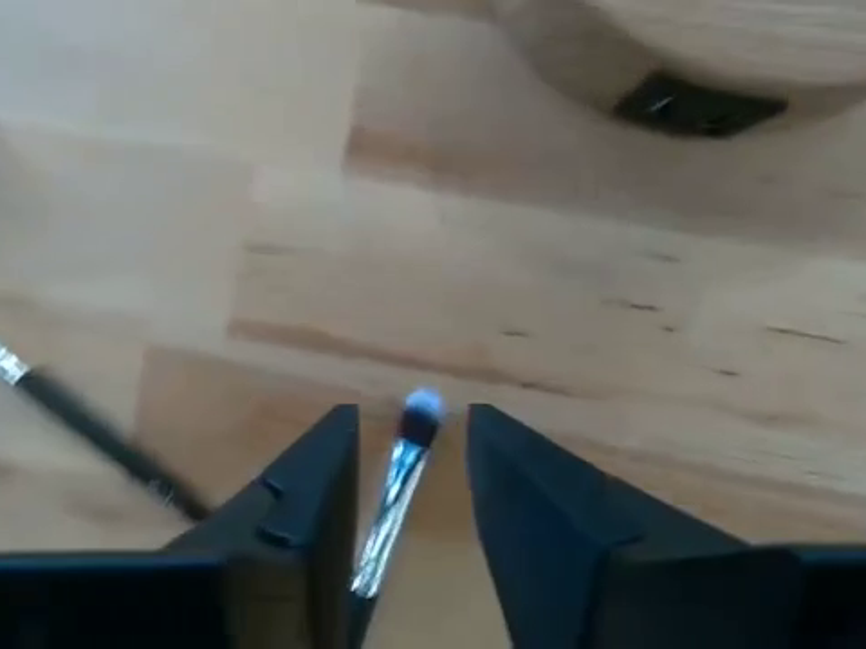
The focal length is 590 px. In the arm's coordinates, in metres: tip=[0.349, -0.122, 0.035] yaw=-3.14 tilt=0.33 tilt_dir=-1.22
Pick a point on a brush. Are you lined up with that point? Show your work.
Brush: pixel (396, 485)
Spot straight below the gripper: (427, 389)
Error right in the image ≈ -0.008 m
Error up in the image ≈ -0.025 m
Image right, in the arm's axes = (cos(yaw), sin(yaw)) = (cos(-3.14), sin(-3.14)) = (-1.000, -0.002)
Image up, in the arm's axes = (-sin(yaw), cos(yaw)) = (0.002, -1.000)
Move = error right × image right + error up × image up = -0.008 × (-1.000, -0.002) + (-0.025) × (0.002, -1.000) = (0.008, 0.025) m
Target = tip + move = (0.349, -0.122) + (0.008, 0.025) = (0.357, -0.097) m
Length of the move = √(0.008² + 0.025²) = 0.026 m
Lined up (within 0.02 m)? 0.026 ≥ 0.02, so no
